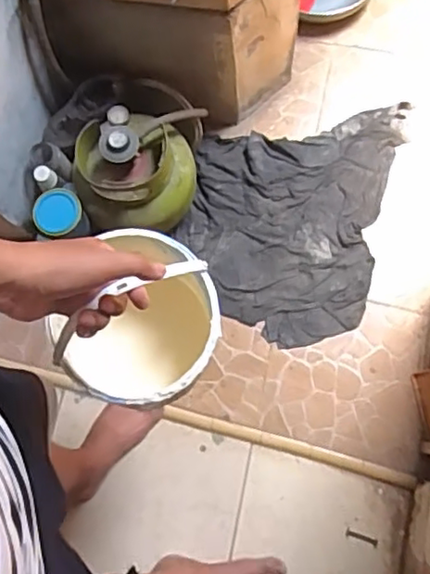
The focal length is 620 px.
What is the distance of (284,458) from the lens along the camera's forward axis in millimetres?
1303

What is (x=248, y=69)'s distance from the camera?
123.3cm

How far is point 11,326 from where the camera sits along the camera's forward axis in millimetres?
1370

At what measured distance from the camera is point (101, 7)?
1.06 meters

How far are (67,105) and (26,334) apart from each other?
507 mm

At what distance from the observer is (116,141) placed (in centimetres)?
112.2

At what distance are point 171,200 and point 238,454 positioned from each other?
52.0 cm

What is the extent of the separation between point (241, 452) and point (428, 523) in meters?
0.35

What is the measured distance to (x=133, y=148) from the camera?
1.15 metres

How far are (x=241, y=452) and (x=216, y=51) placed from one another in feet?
2.59

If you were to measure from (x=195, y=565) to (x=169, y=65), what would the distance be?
0.95 metres

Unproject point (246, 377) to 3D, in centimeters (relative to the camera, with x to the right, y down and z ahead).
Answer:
(6.0, 17.4, 133.8)

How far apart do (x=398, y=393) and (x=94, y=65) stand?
0.92 m

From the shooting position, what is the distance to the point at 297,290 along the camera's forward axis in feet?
4.44

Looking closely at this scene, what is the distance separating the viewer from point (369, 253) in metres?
1.36

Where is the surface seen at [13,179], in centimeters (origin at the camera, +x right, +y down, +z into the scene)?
(-39.9, -21.5, 117.4)

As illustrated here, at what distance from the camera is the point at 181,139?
1.25 meters

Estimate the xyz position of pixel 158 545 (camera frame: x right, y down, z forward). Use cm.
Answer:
(-11.5, 47.4, 127.1)

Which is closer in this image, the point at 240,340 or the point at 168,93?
the point at 168,93

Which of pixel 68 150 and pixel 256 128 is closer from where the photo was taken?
pixel 68 150
